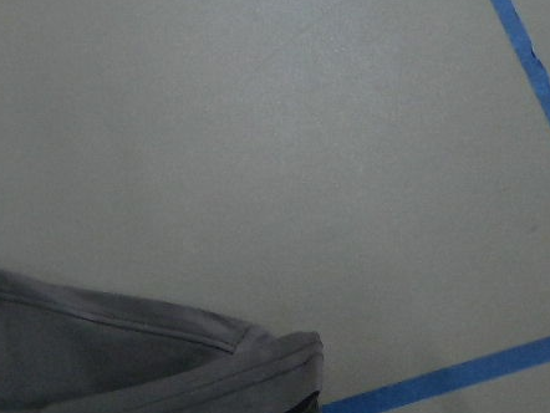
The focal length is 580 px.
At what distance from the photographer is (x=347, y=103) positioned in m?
0.300

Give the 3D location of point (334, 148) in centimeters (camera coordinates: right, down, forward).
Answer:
(3.0, -3.0, 29.5)

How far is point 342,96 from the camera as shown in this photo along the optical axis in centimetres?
30.2

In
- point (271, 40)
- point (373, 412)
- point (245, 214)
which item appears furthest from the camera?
point (271, 40)

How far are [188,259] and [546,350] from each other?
16.9 centimetres

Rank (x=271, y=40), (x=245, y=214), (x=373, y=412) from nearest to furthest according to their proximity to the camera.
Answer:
(x=373, y=412)
(x=245, y=214)
(x=271, y=40)

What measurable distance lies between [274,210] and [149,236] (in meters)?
0.064

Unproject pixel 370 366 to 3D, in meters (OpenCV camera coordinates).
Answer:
(0.043, 0.072, 0.269)

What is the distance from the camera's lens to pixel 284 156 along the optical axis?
0.295 m

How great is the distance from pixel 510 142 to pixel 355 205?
84 millimetres

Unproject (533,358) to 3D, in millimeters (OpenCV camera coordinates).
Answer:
(115, 68, 267)

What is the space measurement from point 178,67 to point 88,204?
88 mm

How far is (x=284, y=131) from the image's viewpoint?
0.979ft

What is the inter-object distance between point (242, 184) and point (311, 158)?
38 mm

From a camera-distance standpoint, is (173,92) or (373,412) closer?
(373,412)

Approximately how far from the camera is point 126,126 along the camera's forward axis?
0.303 meters

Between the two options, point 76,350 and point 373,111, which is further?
point 373,111

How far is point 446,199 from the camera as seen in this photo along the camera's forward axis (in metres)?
0.286

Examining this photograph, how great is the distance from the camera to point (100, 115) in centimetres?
30.6

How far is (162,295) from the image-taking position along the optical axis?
0.281 m

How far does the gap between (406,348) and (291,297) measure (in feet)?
0.185

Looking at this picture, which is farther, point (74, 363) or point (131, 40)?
point (131, 40)

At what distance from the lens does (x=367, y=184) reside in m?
0.290
